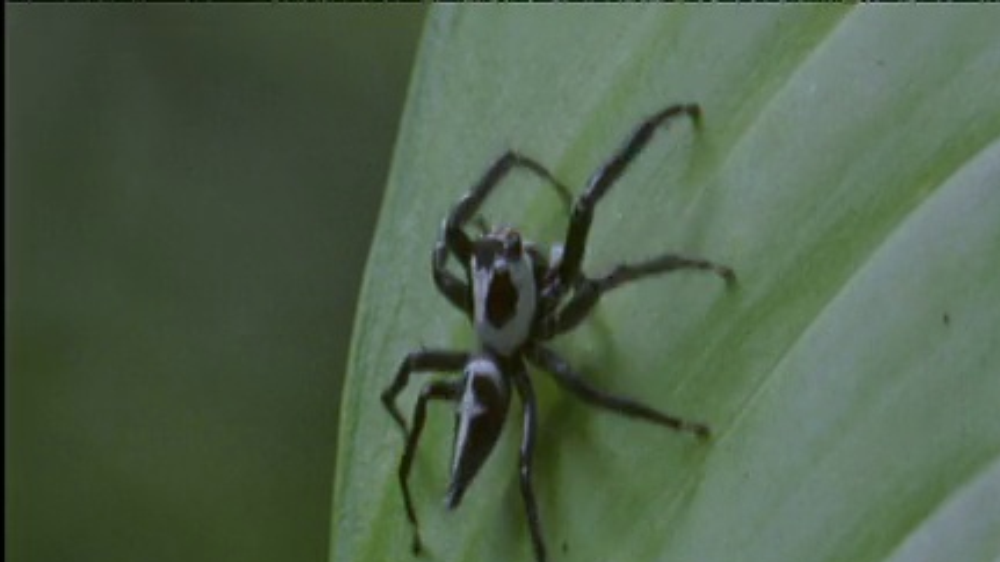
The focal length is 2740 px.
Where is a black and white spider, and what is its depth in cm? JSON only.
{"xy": [523, 328], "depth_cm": 10.4}
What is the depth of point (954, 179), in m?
0.079
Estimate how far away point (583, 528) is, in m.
0.090
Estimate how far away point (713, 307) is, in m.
0.086
